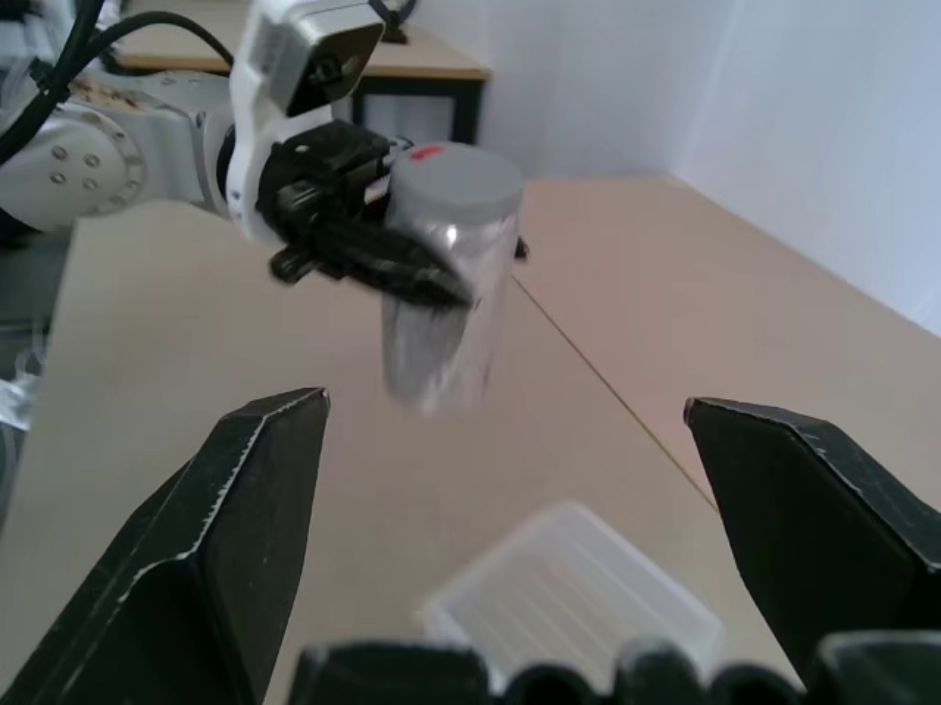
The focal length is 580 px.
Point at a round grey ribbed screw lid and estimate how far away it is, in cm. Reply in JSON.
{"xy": [449, 182], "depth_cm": 22.6}
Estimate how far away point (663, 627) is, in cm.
29.9
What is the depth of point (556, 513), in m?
0.357
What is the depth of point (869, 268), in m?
0.654
